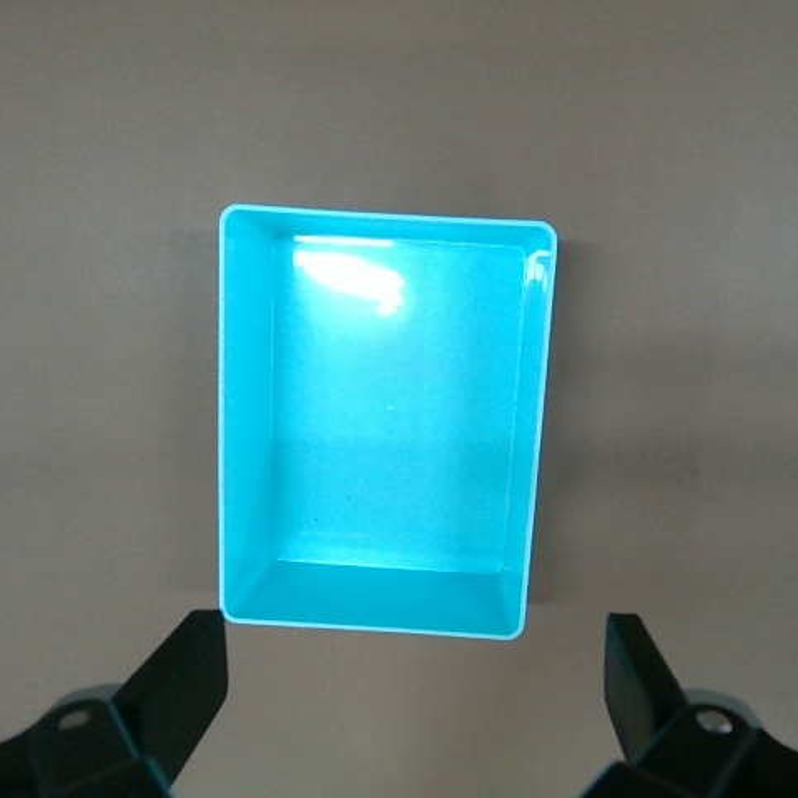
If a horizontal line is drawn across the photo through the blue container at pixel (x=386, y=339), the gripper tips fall below it.
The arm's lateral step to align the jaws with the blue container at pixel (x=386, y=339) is 5.2 cm to the left.
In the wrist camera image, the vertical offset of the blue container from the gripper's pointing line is 8.5 cm up.
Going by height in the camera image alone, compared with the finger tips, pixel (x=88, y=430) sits higher.
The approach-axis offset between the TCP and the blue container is 41.6 cm.
